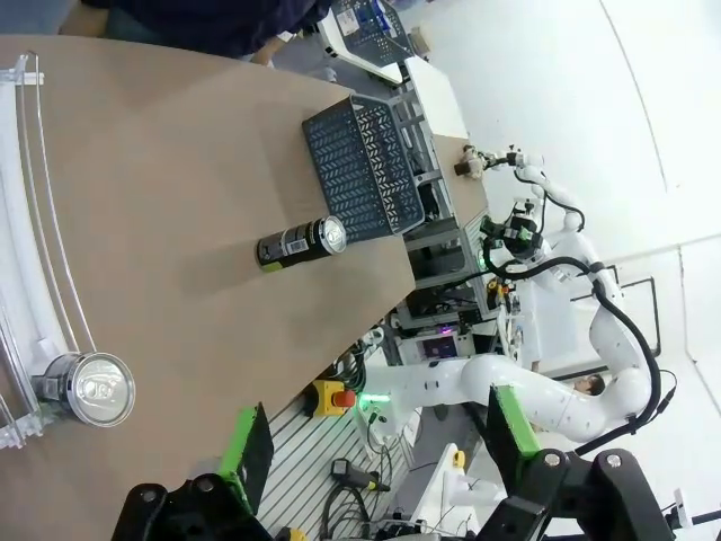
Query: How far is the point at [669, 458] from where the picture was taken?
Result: 102.4 inches.
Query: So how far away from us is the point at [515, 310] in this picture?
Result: 110.8 inches.
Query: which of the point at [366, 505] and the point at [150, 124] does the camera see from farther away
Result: The point at [366, 505].
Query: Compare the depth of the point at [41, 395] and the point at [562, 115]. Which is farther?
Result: The point at [562, 115].
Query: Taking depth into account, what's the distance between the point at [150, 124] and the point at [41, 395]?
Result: 14.7 inches.
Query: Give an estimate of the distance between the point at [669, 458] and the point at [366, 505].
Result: 125.0 inches.
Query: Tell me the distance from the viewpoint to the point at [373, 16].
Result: 40.7 inches.
